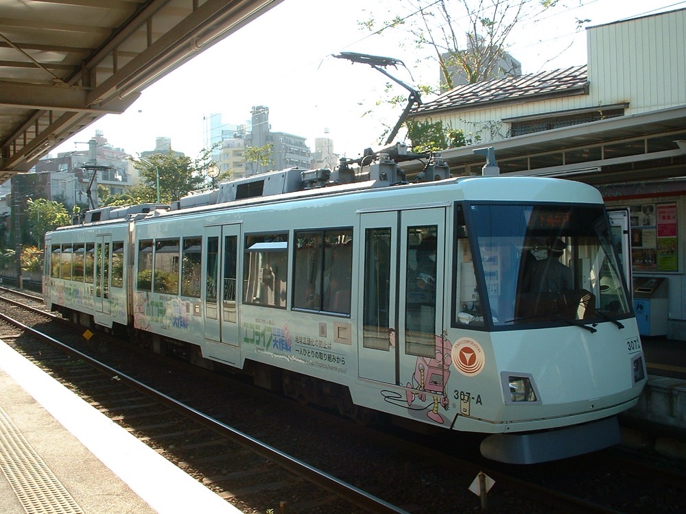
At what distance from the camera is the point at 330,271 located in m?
7.58

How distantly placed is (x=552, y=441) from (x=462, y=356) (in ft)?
3.51

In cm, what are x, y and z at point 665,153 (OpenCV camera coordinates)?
(421, -136, 877)

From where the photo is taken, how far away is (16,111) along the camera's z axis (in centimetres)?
1216

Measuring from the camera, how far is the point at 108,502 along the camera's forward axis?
17.0ft

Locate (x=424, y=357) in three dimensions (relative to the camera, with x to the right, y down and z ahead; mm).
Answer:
(751, 929, 6211)

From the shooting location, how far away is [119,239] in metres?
14.5

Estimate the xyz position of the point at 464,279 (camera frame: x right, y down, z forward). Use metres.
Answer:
(1.07, 0.20, 5.92)

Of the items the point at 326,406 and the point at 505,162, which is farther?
the point at 505,162

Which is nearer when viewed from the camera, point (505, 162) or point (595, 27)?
point (505, 162)

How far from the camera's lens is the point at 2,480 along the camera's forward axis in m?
5.75

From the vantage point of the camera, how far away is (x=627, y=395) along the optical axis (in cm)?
628

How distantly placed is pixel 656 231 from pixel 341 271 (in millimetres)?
6449

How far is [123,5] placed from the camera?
7.42m

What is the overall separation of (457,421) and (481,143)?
19.7 feet

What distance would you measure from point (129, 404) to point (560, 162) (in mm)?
8056

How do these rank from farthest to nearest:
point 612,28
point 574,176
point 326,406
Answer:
1. point 612,28
2. point 574,176
3. point 326,406

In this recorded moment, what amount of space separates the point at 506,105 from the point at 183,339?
12362 mm

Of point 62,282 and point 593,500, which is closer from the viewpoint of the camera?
point 593,500

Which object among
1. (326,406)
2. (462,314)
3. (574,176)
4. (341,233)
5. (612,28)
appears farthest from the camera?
(612,28)

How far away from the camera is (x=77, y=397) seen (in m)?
9.16

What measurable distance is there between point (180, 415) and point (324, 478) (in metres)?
3.64

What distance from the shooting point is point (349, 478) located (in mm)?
6602
